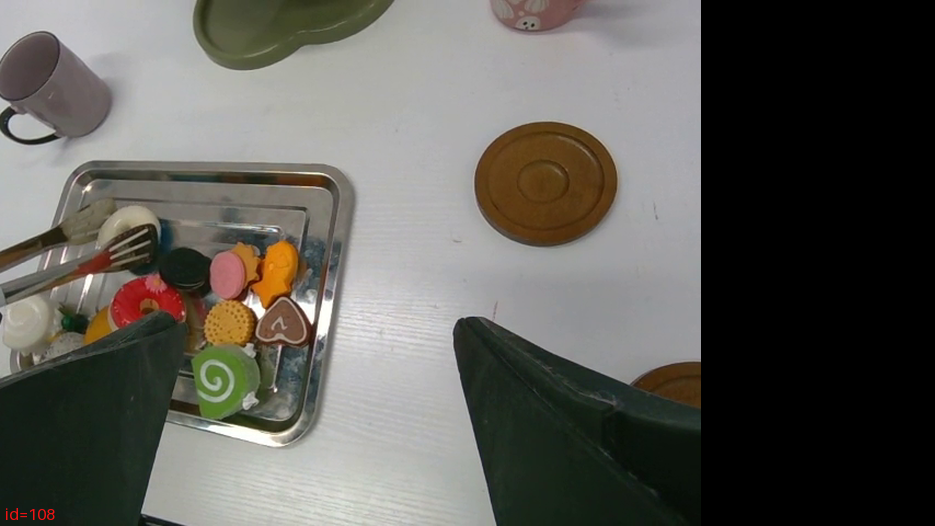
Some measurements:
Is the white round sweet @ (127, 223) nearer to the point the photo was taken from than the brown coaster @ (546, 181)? no
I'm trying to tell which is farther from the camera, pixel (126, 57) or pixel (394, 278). pixel (126, 57)
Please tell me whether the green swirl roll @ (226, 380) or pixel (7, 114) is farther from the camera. pixel (7, 114)
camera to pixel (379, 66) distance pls approx. 482 mm
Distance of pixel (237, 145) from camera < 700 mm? yes
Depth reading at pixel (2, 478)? approx. 65 mm
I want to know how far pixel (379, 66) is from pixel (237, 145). approx. 169 mm
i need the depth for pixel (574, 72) approx. 429 mm
